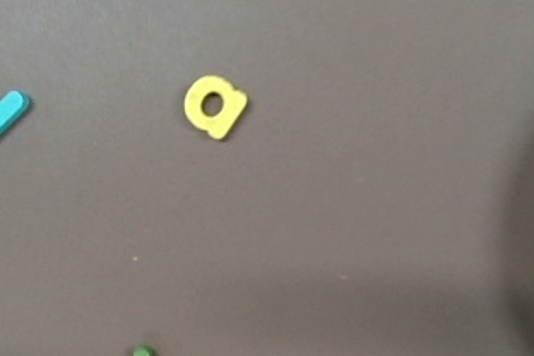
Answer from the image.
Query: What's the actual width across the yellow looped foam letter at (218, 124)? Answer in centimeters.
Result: 2.7 centimeters
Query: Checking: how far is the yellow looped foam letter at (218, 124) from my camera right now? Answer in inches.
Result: 12.0 inches
